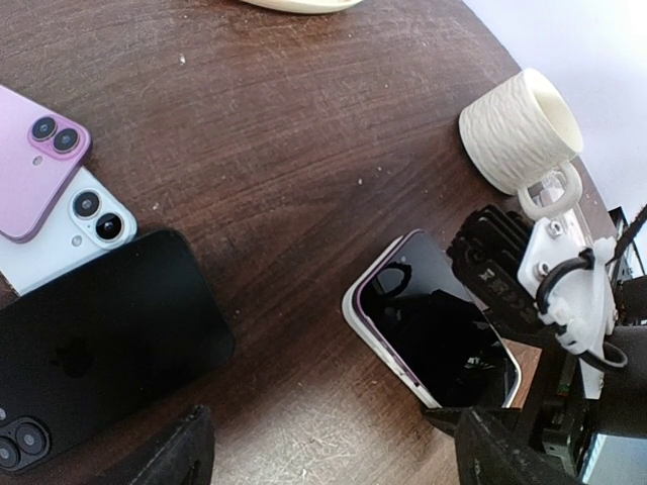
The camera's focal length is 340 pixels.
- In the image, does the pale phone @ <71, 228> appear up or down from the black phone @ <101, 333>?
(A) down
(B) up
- (B)
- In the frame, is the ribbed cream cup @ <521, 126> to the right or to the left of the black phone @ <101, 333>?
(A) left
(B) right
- (B)
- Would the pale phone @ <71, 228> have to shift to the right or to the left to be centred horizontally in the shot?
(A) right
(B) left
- (A)
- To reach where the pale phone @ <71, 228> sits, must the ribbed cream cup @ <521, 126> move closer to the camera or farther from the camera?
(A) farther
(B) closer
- (B)
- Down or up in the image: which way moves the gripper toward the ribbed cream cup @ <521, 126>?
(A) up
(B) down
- (A)
